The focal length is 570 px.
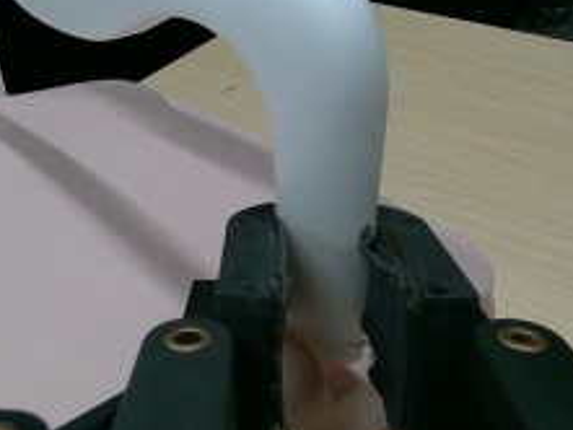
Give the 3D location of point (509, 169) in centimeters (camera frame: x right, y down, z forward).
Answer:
(16.1, -3.3, 41.1)

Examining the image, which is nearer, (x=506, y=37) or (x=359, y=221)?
(x=359, y=221)

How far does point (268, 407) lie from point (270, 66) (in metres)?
0.048

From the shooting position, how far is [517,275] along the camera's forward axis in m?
0.342

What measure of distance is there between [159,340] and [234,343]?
10 mm

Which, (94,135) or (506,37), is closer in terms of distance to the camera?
(94,135)

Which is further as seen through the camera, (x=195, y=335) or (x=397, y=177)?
(x=397, y=177)

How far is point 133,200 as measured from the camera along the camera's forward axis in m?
0.168

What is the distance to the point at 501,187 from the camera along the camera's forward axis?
0.399 meters

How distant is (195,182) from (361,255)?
94 millimetres

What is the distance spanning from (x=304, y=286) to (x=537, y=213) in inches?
12.78

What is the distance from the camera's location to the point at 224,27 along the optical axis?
8.5cm

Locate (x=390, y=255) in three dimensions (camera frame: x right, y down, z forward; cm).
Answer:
(1.6, 0.6, 8.8)

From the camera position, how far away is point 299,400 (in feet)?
0.317

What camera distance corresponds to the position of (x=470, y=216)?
38.3 cm

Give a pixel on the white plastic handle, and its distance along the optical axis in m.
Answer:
[294,99], 0.083 m

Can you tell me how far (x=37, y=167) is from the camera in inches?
7.16

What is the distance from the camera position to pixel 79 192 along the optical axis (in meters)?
0.170
